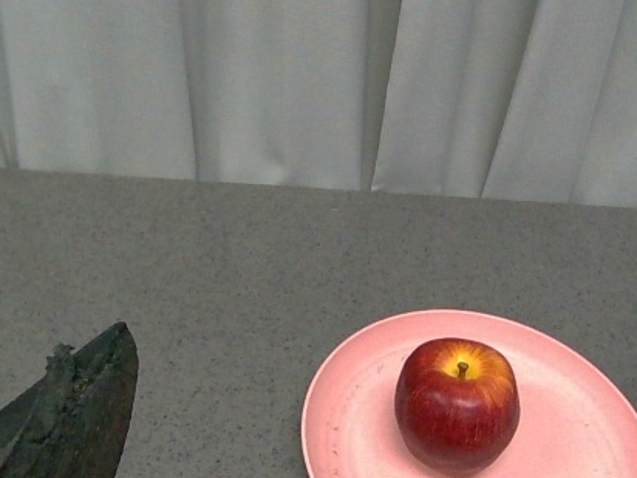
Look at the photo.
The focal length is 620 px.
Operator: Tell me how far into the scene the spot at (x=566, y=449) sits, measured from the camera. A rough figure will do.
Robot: 0.41 m.
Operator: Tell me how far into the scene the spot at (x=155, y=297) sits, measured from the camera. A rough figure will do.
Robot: 0.54 m.
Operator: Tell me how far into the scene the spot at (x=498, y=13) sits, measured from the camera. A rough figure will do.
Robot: 0.59 m.
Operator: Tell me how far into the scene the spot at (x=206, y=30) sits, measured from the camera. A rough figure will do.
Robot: 0.62 m.
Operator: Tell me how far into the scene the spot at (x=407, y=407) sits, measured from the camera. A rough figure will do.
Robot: 0.37 m.
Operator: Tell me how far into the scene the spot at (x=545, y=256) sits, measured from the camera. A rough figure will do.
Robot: 0.62 m.
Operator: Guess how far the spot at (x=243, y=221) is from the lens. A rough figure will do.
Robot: 0.64 m.
